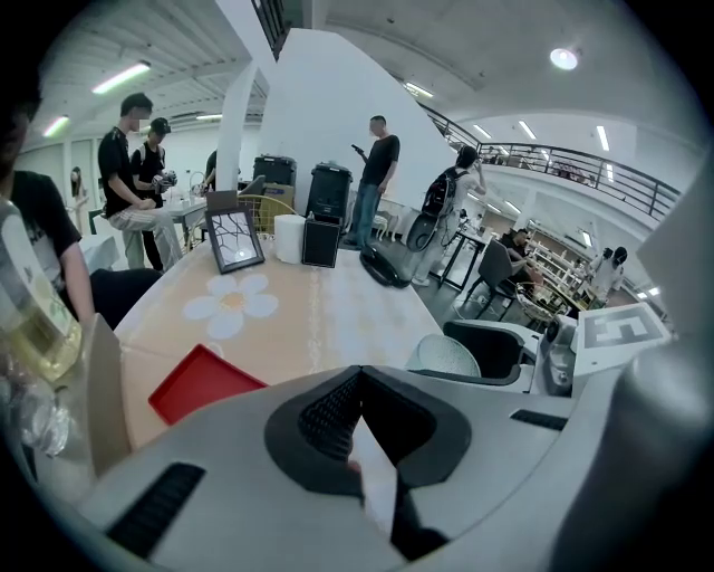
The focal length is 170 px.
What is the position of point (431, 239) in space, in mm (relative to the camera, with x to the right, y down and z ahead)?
(749, -441, 1569)

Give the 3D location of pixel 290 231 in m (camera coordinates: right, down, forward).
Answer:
(-0.153, -0.121, 0.369)

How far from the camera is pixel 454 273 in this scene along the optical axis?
7.095ft

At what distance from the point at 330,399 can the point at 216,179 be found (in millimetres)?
2378

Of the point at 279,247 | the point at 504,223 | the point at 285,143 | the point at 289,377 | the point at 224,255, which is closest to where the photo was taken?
the point at 289,377

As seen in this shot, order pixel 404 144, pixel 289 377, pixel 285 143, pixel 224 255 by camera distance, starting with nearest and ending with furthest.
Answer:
pixel 289 377
pixel 224 255
pixel 285 143
pixel 404 144

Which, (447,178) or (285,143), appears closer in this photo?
(447,178)

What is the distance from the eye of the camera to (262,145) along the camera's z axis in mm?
1747

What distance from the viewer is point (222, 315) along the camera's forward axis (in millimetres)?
232

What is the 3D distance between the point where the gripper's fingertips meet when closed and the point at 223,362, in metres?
0.19

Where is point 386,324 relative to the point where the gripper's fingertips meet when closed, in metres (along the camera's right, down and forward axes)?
(0.048, 0.023, 0.195)

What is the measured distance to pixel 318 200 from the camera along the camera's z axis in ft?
6.69

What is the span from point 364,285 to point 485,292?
2329 mm

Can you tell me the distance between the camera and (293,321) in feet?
0.86

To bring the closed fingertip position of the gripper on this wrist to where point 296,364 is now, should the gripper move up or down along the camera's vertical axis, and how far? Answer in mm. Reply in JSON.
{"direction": "down", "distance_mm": 55}

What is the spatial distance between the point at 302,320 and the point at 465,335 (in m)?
0.24

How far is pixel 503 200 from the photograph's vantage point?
296.6 centimetres

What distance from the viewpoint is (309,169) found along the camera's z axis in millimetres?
2058

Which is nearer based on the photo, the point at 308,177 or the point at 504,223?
the point at 308,177

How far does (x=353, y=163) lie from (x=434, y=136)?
1.49 meters

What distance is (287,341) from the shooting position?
0.23 m

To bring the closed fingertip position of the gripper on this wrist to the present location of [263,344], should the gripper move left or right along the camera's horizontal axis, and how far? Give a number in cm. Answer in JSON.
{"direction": "left", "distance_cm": 14.0}

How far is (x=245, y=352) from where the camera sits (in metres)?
0.20

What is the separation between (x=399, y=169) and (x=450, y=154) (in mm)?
1030

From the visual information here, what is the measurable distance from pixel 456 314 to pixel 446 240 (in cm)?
73.1

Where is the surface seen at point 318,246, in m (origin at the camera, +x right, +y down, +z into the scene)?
(-0.090, -0.089, 0.390)

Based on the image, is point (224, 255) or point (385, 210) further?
point (385, 210)
